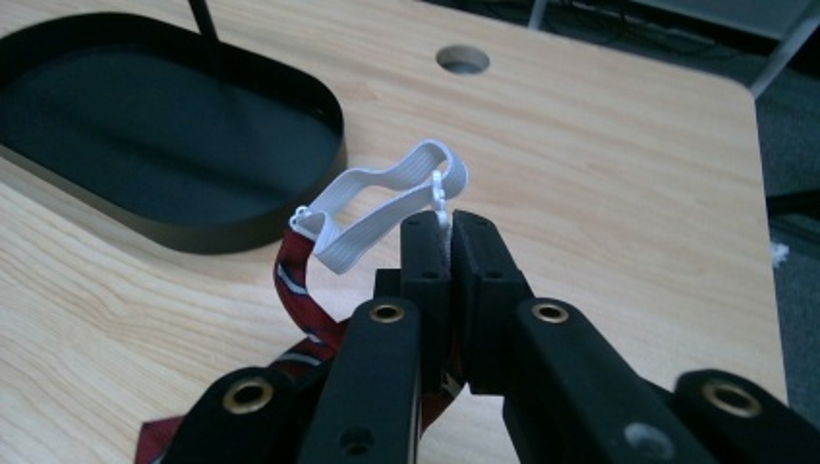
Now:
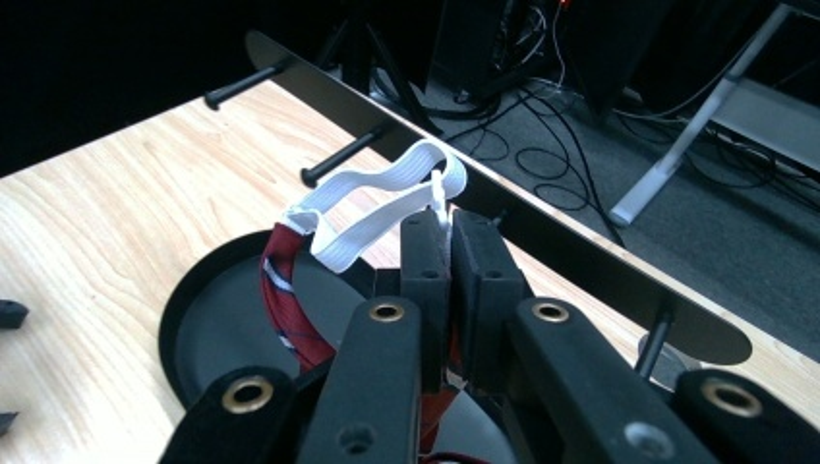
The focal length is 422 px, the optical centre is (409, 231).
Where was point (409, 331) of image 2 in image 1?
on the gripper
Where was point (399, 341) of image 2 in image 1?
on the gripper
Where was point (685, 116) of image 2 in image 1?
out of view
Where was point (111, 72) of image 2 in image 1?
out of view
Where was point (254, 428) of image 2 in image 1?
on the gripper
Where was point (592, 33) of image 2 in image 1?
out of view
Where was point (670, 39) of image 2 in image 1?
out of view
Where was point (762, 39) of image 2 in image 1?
out of view
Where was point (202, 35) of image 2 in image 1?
out of view
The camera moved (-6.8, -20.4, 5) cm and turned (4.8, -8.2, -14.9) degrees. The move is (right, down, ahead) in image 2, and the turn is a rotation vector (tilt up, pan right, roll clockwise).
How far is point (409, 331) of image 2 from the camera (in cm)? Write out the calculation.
Match in image 1: it moves with the camera, so can't triangulate
Estimated depth ≈ 6.7 cm
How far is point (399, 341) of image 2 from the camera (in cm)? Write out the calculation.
Match in image 1: it moves with the camera, so can't triangulate
Estimated depth ≈ 6.5 cm
